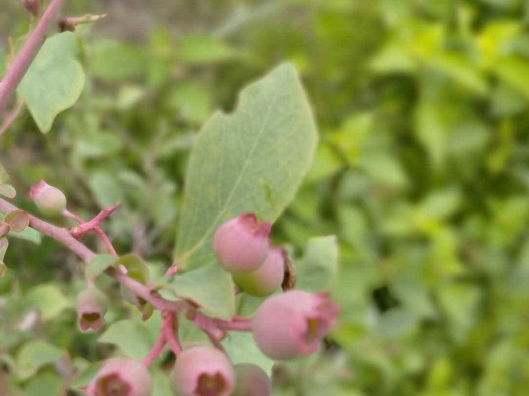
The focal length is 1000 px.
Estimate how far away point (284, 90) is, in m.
0.135
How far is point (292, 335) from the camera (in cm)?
11.7
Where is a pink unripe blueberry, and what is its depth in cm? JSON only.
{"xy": [293, 323], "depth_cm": 11.6}
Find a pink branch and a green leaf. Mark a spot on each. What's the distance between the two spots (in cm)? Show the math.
Pink branch: at (112, 272), depth ~ 13.8 cm
Green leaf: at (247, 162), depth ~ 13.7 cm
Difference across the image ~ 2.4 cm
Depth difference = 13.8 - 13.7 = 0.1 cm
Distance = sqrt(difference across the image**2 + depth difference**2) = sqrt(2.4**2 + 0.1**2) = 2.4 cm
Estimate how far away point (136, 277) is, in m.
0.133
